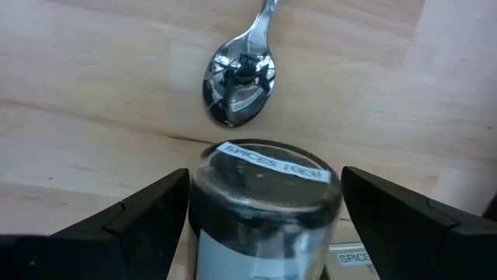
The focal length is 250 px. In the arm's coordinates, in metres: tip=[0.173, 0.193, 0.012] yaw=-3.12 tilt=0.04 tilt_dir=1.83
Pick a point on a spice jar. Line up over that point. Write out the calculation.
Spice jar: at (264, 210)
Spot straight below the gripper: (267, 157)
Gap right in the picture ≈ -0.006 m
Gap up in the picture ≈ 0.011 m (measured parallel to the ground, though from here the point appears below the landing spot)
Picture right, in the arm's axes = (cos(yaw), sin(yaw)) = (cos(-3.12), sin(-3.12)) = (-1.000, -0.022)
Picture up, in the arm's axes = (-sin(yaw), cos(yaw)) = (0.022, -1.000)
Move = gap right × picture right + gap up × picture up = -0.006 × (-1.000, -0.022) + 0.011 × (0.022, -1.000) = (0.006, -0.011) m
Goal = tip + move = (0.173, 0.193) + (0.006, -0.011) = (0.179, 0.182) m
Length of the move = √(0.006² + (-0.011)²) = 0.013 m
Lined up to begin with (within 0.02 m)? 0.013 < 0.02, so yes
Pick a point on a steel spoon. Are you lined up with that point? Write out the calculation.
Steel spoon: at (236, 82)
Spot straight below the gripper: (267, 157)
Gap right in the picture ≈ -0.015 m
Gap up in the picture ≈ 0.039 m
Picture right, in the arm's axes = (cos(yaw), sin(yaw)) = (cos(-3.12), sin(-3.12)) = (-1.000, -0.022)
Picture up, in the arm's axes = (-sin(yaw), cos(yaw)) = (0.022, -1.000)
Move = gap right × picture right + gap up × picture up = -0.015 × (-1.000, -0.022) + 0.039 × (0.022, -1.000) = (0.016, -0.039) m
Goal = tip + move = (0.173, 0.193) + (0.016, -0.039) = (0.189, 0.154) m
Length of the move = √(0.016² + (-0.039)²) = 0.042 m
Lined up (within 0.02 m)? 0.042 ≥ 0.02, so no
